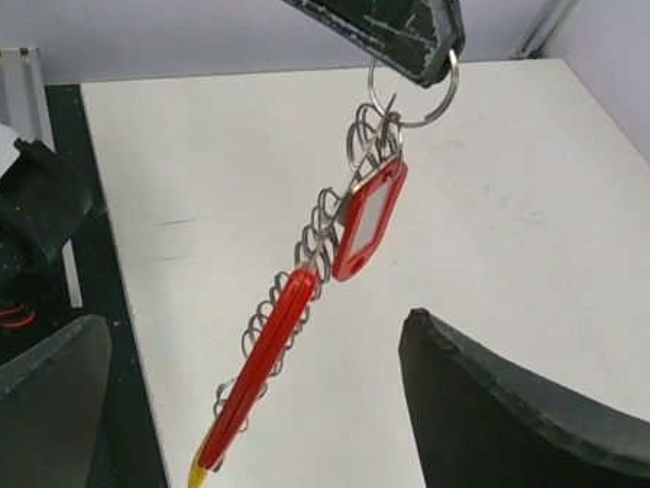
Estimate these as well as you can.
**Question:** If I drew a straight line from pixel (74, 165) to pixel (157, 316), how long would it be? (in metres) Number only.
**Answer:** 0.197

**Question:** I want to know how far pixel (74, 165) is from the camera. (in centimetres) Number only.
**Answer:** 61.9

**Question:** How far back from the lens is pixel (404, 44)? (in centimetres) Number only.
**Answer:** 15.0

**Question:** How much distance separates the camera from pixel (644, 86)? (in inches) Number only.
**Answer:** 33.9

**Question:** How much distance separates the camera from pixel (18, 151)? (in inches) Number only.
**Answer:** 16.9

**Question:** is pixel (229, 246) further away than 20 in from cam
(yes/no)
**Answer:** Yes.

